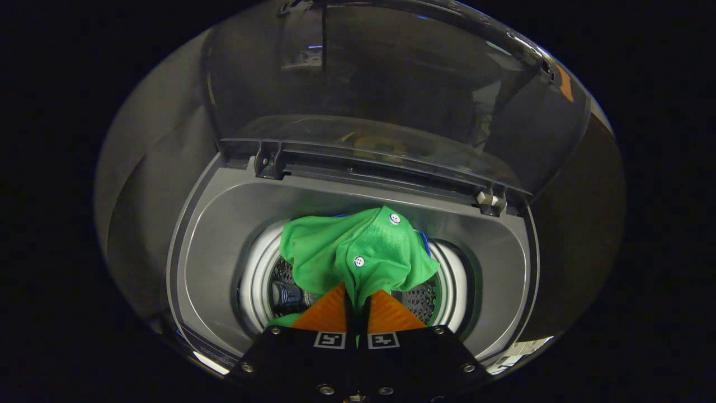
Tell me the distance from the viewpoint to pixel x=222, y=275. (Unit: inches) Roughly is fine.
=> Close to 5 in.
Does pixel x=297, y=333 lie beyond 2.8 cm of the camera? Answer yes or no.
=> Yes.
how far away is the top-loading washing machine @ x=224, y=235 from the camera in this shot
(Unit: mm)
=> 147 mm from the camera.
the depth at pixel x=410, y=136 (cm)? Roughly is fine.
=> 13 cm.
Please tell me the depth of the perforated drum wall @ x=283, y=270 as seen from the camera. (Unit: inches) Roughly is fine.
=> 8 in, roughly.
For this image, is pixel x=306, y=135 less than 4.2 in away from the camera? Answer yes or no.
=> No.
